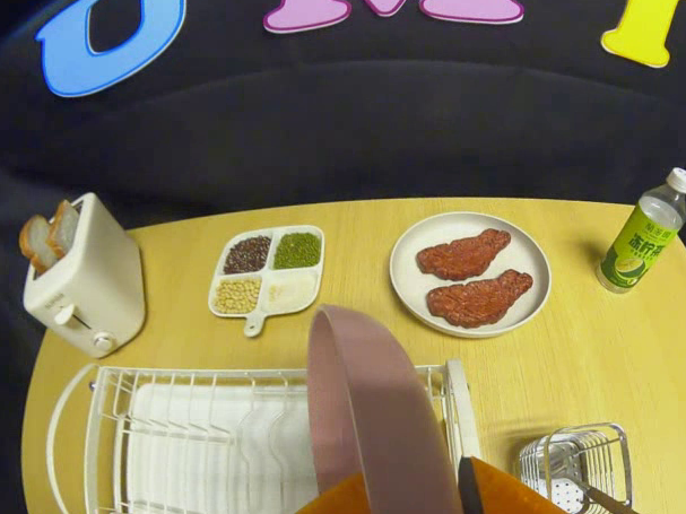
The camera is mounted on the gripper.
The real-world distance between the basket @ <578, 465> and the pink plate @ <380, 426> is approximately 31 cm.
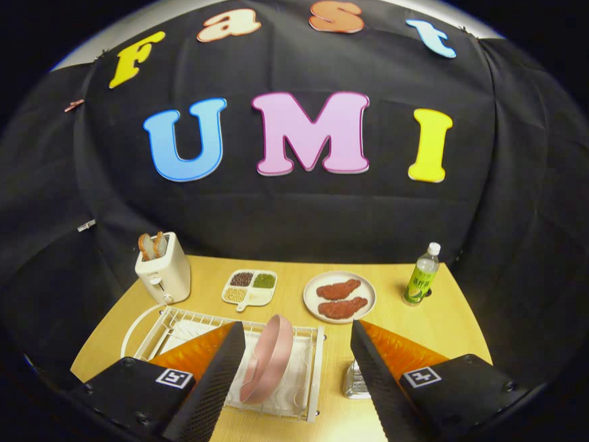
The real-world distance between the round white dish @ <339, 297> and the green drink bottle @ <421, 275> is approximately 24 cm.
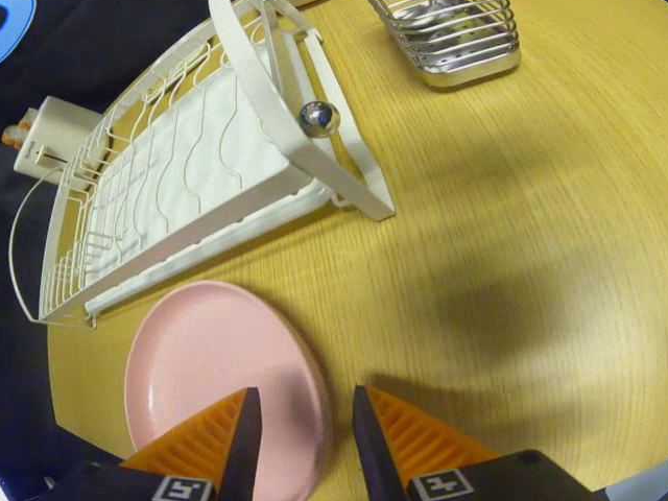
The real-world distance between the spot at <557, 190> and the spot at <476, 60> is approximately 10 cm.
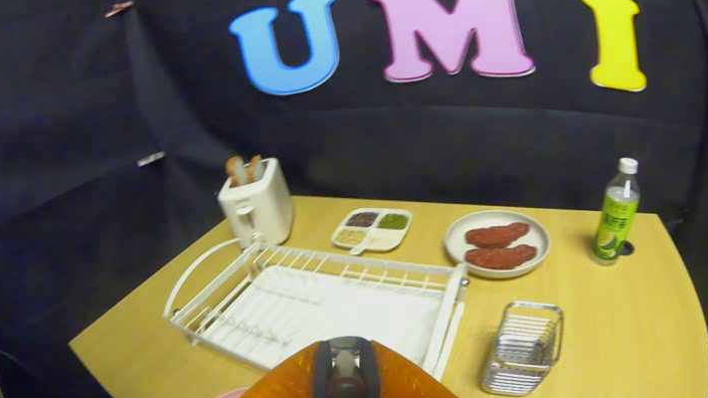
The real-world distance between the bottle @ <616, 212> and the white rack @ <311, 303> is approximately 55 cm.
